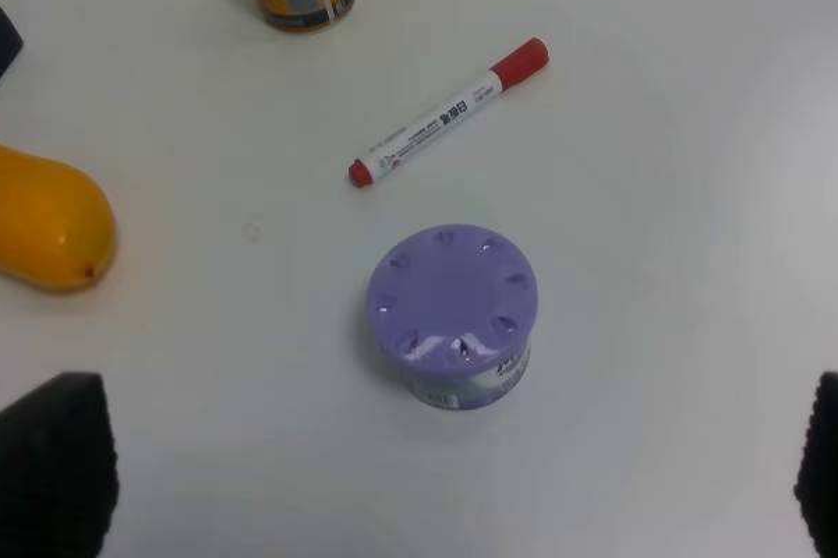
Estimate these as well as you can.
Question: Can you tell me the distance from the gripper's fingers to the mango? [cm] A rough figure will do. Return JSON.
Answer: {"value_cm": 36}

